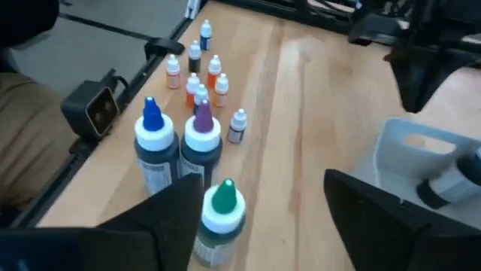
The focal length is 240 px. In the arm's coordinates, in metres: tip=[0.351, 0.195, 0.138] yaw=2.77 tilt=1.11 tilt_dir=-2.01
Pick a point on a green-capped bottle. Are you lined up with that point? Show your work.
Green-capped bottle: pixel (222, 218)
Going straight down, the gripper lands at: (244, 234)
Offset right in the picture ~ -0.016 m
Offset up in the picture ~ 0.002 m
Picture right, in the arm's axes = (cos(yaw), sin(yaw)) = (cos(2.77), sin(2.77)) = (-0.932, 0.363)
Picture up, in the arm's axes = (-sin(yaw), cos(yaw)) = (-0.363, -0.932)
Move = offset right * picture right + offset up * picture up = -0.016 * (-0.932, 0.363) + 0.002 * (-0.363, -0.932) = (0.014, -0.008) m
Goal = tip + move = (0.351, 0.195) + (0.014, -0.008) = (0.365, 0.187) m
Distance to move = sqrt(0.014**2 + (-0.008)**2) = 0.016 m
Lined up (within 0.02 m)? 0.016 < 0.02, so yes
